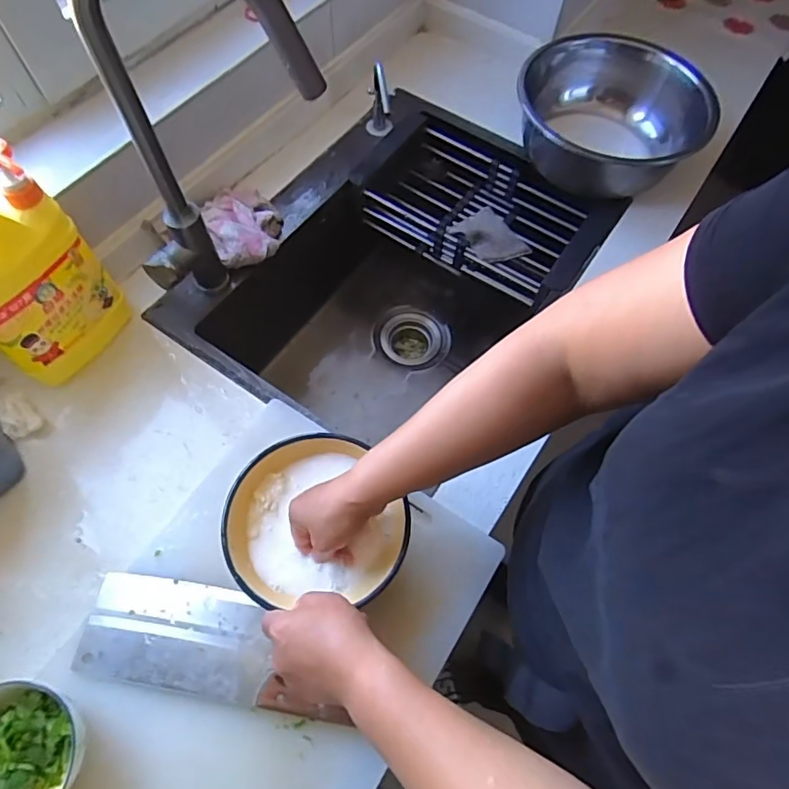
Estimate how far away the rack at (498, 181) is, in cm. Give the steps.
Edges: (385, 160), (559, 258)
Real size ≈ 32.3 cm
Size in pixels = sqrt((559 - 385)^2 + (258 - 160)^2) = 200 px
Focal length ≈ 520 px
Distance from the camera = focal length * real size / size in pixels = 520 * 32.3 / 200 = 84.0 cm
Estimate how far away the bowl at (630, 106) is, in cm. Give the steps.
Edges: (521, 115), (720, 115)
Real size ≈ 29.3 cm
Size in pixels = 720 - 521 = 199 px
Distance from the camera = focal length * real size / size in pixels = 520 * 29.3 / 199 = 76.6 cm
